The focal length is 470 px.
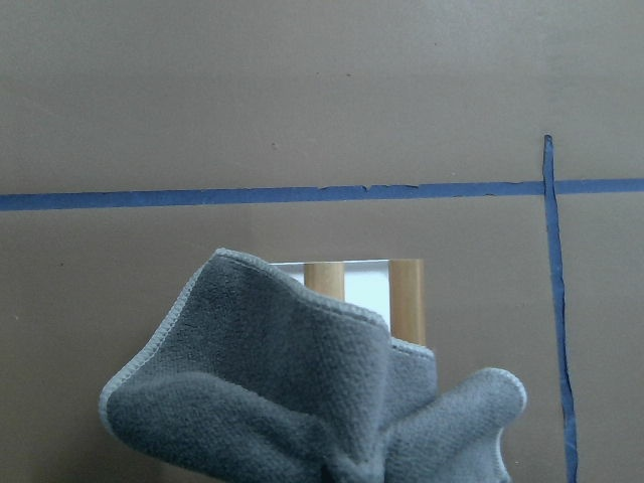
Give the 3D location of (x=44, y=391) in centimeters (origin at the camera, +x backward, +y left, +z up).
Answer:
(-28.2, 16.8, -8.9)

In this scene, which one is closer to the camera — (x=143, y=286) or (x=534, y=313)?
(x=143, y=286)

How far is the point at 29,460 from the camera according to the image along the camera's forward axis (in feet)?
0.911

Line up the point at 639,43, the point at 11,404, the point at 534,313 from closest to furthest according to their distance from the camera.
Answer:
1. the point at 11,404
2. the point at 534,313
3. the point at 639,43

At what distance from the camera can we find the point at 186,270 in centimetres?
29.8

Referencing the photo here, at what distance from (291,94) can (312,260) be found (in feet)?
0.370

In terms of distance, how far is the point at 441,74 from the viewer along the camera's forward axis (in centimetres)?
33.1

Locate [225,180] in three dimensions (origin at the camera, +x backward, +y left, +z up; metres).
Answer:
(-0.306, 0.063, 0.042)

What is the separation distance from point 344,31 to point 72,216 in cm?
21.7

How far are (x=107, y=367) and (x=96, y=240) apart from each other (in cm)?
7.9

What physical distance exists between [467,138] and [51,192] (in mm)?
277

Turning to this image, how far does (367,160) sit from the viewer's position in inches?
12.60

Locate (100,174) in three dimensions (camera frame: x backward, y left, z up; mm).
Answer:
(-295, 140, 44)

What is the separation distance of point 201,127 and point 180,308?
13.9 cm

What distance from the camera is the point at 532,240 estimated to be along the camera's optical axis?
13.14 inches

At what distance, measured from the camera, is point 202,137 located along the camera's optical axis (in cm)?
30.5

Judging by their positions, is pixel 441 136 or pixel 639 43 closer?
pixel 441 136

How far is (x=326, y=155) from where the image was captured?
12.45 inches

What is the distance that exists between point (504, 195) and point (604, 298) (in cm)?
10.6

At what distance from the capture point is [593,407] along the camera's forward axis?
0.332 meters

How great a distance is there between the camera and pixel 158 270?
0.971 feet

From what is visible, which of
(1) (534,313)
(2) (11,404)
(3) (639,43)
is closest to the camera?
(2) (11,404)

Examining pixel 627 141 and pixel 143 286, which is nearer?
pixel 143 286
